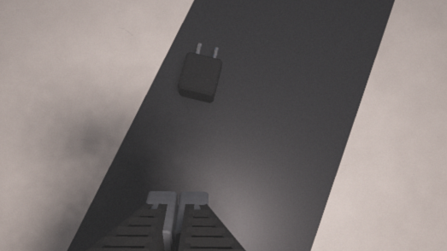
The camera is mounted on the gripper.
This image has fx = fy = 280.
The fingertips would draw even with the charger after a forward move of 0.21 m.
